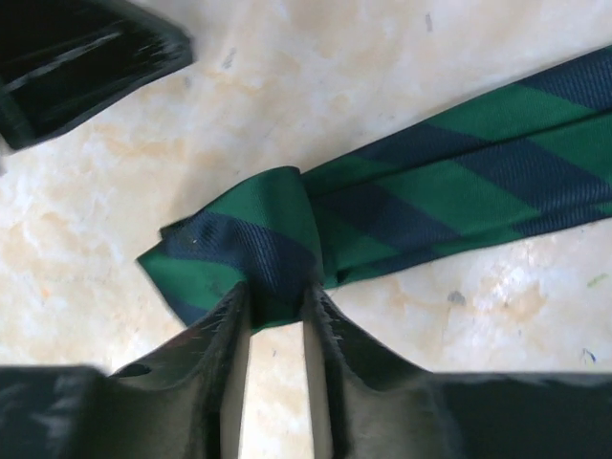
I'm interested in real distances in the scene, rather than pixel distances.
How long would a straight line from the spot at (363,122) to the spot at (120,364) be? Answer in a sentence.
The actual distance between the spot at (363,122) and the spot at (120,364) is close to 20.8 centimetres.
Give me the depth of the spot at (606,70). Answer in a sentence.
The camera depth at the spot at (606,70) is 14.8 centimetres.
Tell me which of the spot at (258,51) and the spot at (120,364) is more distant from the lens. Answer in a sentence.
Measured from the camera, the farther of the spot at (258,51) and the spot at (120,364) is the spot at (120,364).
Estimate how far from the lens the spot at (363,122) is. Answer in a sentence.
The spot at (363,122) sits 18.7 centimetres from the camera.
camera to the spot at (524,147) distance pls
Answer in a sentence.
The camera sees the spot at (524,147) at a depth of 16.0 centimetres.
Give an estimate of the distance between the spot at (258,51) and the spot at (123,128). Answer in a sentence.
A straight line from the spot at (258,51) to the spot at (123,128) would be 8.7 centimetres long.
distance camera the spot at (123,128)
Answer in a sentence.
The range from the camera to the spot at (123,128) is 22.1 centimetres.
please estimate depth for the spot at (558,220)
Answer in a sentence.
The distance between the lens and the spot at (558,220) is 16.9 centimetres.
